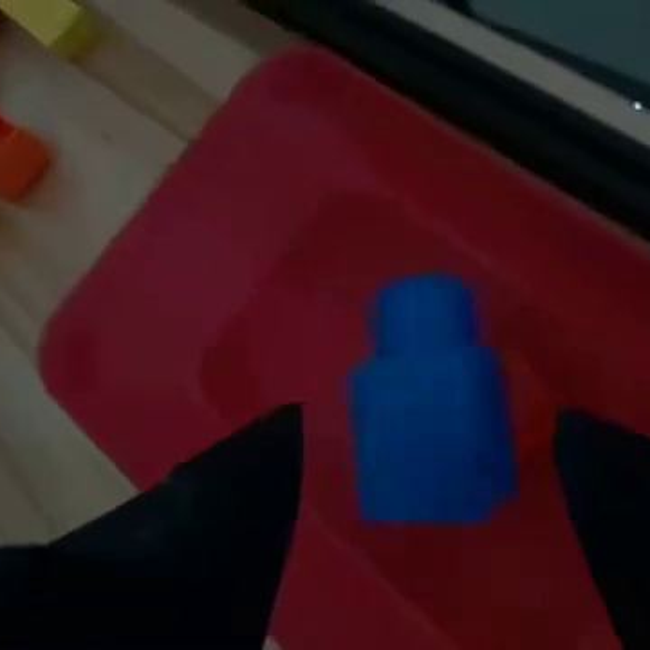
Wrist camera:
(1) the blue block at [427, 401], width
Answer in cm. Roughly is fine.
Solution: 4 cm
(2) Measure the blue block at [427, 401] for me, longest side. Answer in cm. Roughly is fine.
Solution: 6 cm
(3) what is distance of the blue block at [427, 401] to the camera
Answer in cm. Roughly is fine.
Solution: 13 cm
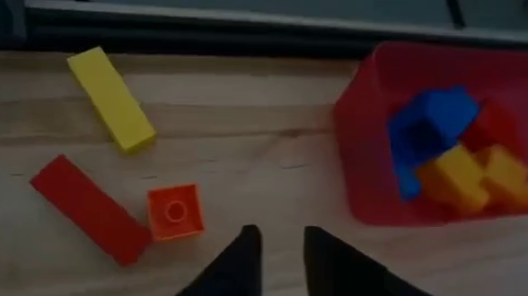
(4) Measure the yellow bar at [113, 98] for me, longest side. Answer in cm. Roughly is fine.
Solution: 7 cm
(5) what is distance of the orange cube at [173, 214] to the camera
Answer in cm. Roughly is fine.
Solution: 22 cm
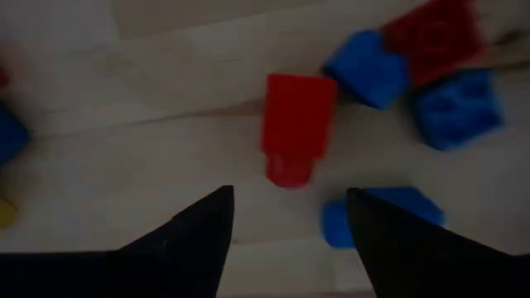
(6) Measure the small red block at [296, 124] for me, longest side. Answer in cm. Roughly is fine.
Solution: 6 cm
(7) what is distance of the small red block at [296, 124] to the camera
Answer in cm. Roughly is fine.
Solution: 13 cm
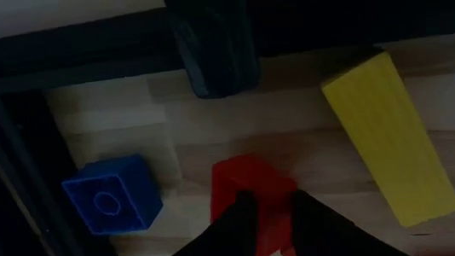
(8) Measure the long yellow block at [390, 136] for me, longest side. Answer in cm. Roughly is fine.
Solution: 7 cm
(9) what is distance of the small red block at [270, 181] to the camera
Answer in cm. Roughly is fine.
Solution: 12 cm
